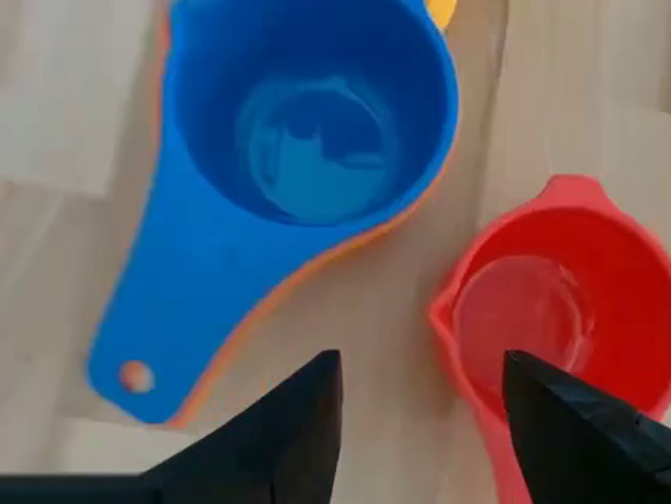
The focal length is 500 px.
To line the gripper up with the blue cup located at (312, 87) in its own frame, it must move 5.8 cm up.
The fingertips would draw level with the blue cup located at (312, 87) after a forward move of 8.7 cm.
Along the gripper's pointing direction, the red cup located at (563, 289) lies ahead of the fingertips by 8.0 cm.
